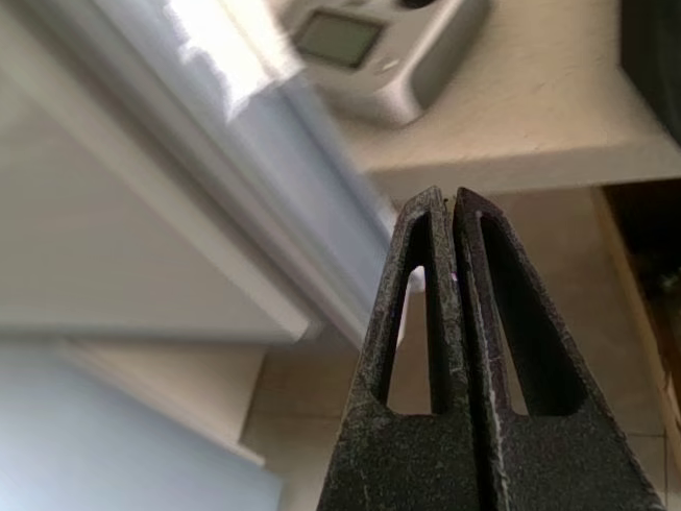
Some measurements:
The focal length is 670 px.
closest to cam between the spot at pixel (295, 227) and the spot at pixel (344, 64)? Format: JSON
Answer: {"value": "spot at pixel (295, 227)"}
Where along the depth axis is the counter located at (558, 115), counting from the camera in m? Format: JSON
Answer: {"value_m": 0.45}
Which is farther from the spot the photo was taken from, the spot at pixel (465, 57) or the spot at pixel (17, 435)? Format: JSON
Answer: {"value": "spot at pixel (17, 435)"}
